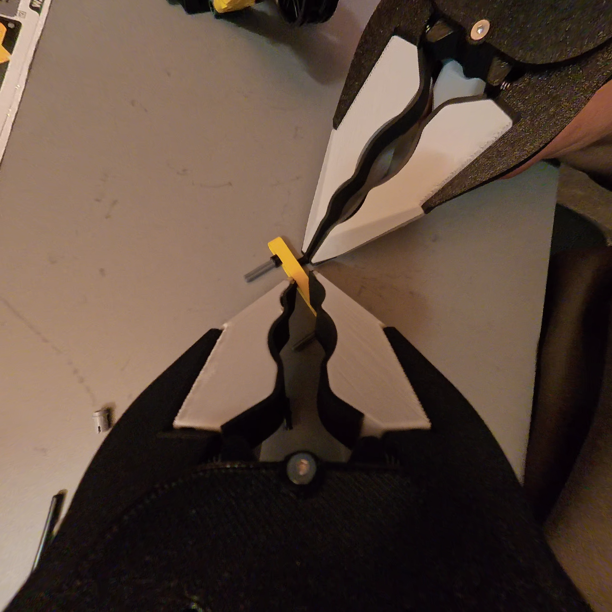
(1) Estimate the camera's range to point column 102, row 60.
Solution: 0.153 m.
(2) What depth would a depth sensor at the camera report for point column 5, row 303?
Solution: Roughly 0.122 m.
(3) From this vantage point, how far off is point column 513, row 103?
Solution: I'd estimate 0.095 m.
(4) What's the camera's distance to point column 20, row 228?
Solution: About 0.128 m from the camera.
